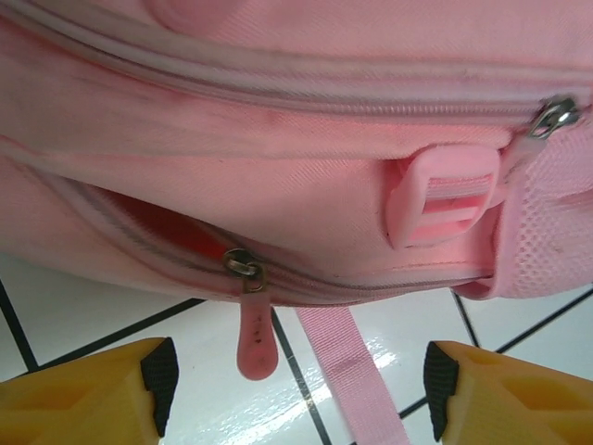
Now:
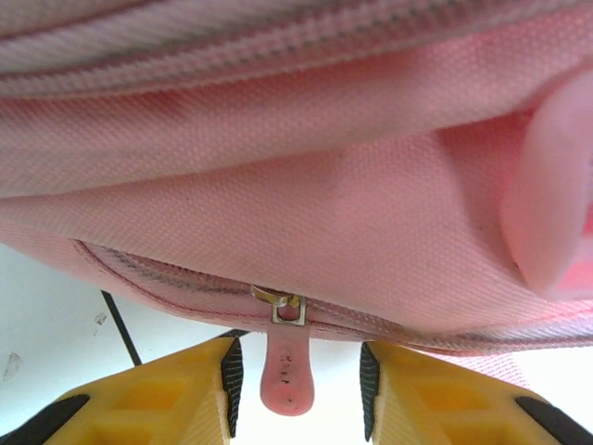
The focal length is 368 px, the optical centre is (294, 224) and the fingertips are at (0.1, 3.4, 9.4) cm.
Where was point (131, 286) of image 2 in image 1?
[130, 257]
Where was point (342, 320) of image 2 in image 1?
[291, 281]
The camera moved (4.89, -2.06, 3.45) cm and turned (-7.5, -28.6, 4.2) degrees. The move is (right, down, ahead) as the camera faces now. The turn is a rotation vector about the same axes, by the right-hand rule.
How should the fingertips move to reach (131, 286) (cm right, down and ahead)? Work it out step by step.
Match in image 1: (130, 257)
Lens distortion: small
With the camera's turn undone = (130, 257) rotated by (7.5, 28.6, -4.2) degrees = (325, 211)
Parallax in x = 325 - 131 = 194 px
Pixels from centre = 325 - 294 = 31 px
Depth = (focal length * move right - pixels from centre * move ahead) / parallax = (368 * 4.89 - 31 * 3.45) / 194 = (1799.52 - 106.95) / 194 = 1692.57 / 194 = 8.7 cm
Right of the camera = (x - centre x) * depth / focal length = (131 - 294) * 8.7 / 368 = -3.9 cm
Down from the camera = (y - centre y) * depth / focal length = (286 - 224) * 8.7 / 368 = 1.5 cm
From the fingertips = (right, down, depth) - fingertips = (-3.9, 1.5, 8.7) - (0.1, 3.4, 9.4) = (-4.0, -1.9, -0.7) cm
Between the fingers? no
